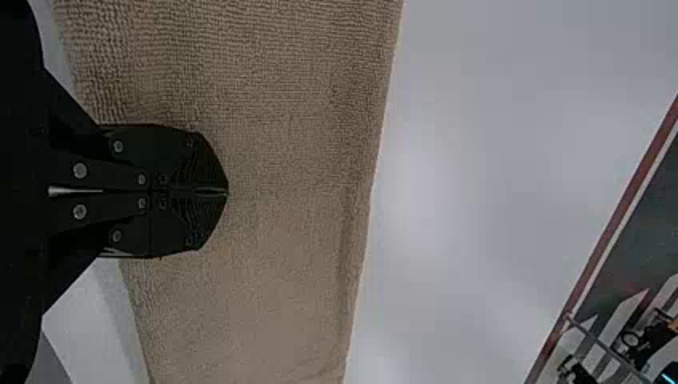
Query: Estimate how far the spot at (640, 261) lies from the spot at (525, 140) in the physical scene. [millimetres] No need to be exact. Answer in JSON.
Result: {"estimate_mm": 3741}
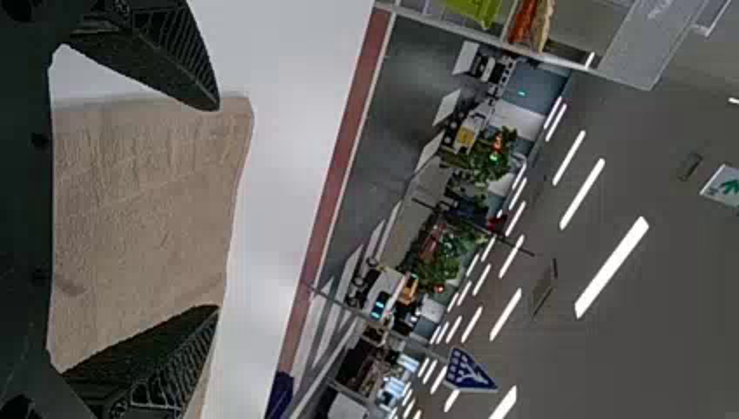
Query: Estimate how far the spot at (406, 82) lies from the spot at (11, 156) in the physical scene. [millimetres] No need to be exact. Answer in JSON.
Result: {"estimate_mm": 4081}
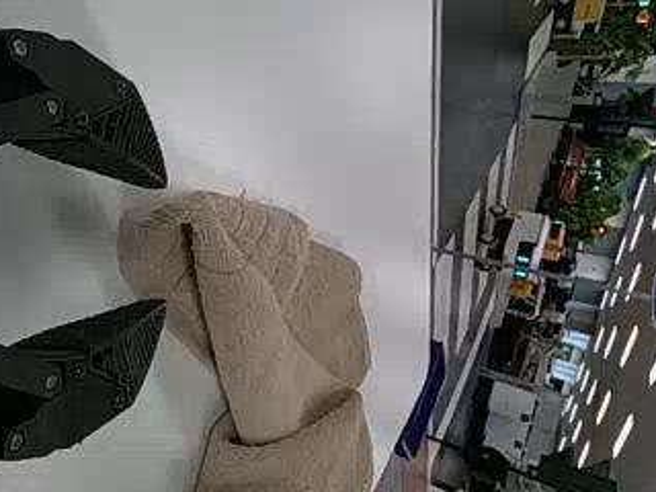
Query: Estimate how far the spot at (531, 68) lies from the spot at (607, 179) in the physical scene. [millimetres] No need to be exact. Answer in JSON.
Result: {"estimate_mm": 5386}
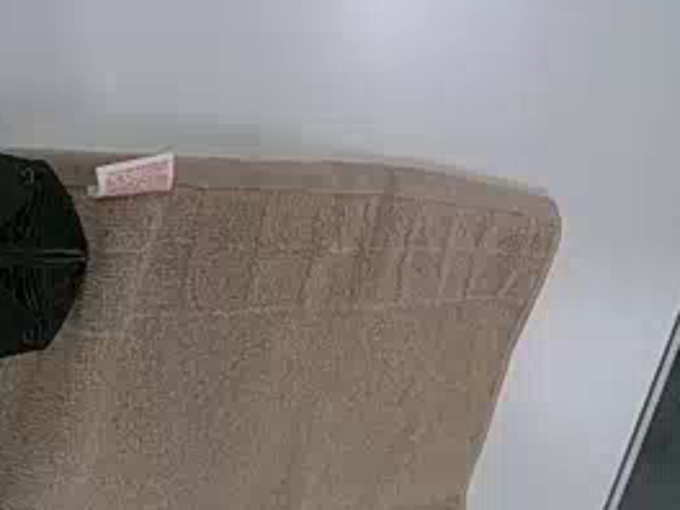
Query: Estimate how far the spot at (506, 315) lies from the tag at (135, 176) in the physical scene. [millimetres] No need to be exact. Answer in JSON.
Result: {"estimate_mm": 253}
